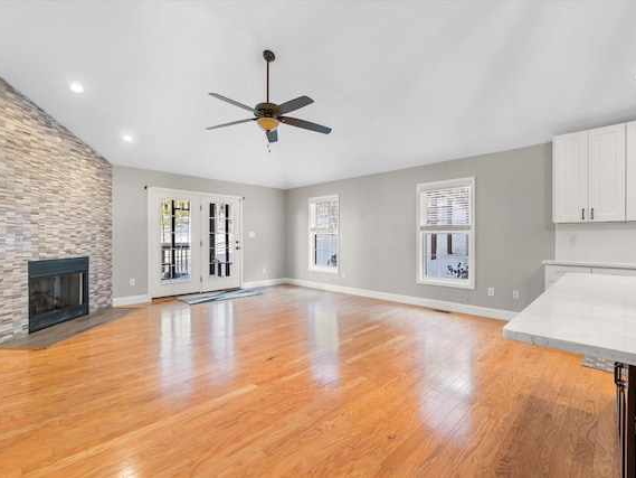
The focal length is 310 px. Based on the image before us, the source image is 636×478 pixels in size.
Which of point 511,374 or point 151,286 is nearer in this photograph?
point 511,374

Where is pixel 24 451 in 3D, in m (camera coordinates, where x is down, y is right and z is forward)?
(1.17, -1.62, 1.70)

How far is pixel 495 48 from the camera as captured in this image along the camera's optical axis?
296cm

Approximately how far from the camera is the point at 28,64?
3.23 meters

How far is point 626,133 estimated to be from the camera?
3.33m

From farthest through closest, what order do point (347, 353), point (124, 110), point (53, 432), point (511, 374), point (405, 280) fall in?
point (405, 280) > point (124, 110) > point (347, 353) > point (511, 374) > point (53, 432)

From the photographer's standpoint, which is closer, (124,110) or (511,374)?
(511,374)

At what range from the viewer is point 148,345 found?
132 inches

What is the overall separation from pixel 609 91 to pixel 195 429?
471 centimetres

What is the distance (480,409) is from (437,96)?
10.7 feet

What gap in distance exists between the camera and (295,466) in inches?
62.9

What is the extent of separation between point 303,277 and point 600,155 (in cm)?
553

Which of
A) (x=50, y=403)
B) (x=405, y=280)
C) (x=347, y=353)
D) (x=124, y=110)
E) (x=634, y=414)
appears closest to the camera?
(x=634, y=414)

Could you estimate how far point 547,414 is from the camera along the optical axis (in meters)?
2.05

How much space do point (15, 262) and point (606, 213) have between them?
6649 millimetres

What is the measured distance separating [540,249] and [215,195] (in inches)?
224

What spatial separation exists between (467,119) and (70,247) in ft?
18.4

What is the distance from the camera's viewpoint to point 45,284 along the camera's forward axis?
4047 millimetres

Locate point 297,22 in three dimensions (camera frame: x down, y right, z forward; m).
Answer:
(-2.11, -0.20, 3.04)

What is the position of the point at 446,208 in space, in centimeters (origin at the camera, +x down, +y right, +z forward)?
(-49, 208, 504)

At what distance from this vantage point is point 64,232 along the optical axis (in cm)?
422

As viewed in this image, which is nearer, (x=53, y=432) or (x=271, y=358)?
(x=53, y=432)

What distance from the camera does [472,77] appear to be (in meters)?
3.33
